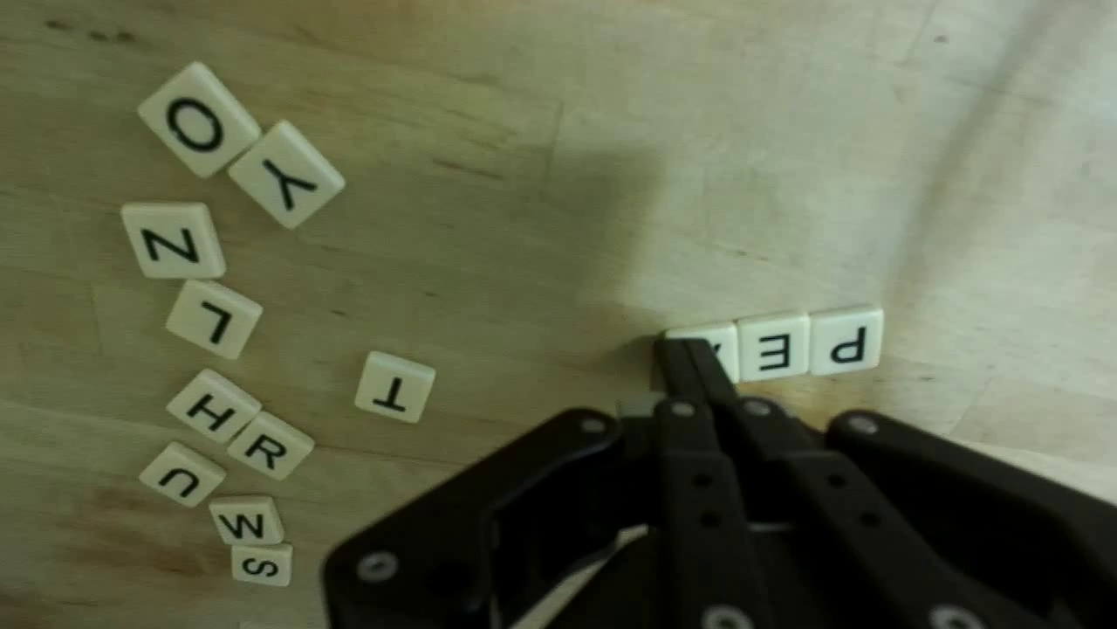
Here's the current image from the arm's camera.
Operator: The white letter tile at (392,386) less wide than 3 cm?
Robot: Yep.
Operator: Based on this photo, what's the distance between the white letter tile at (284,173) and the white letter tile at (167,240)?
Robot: Approx. 3.5 cm.
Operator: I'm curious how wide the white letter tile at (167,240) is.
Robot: Approx. 2.0 cm.
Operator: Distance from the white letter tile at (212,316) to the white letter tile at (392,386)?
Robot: Approx. 4.8 cm.
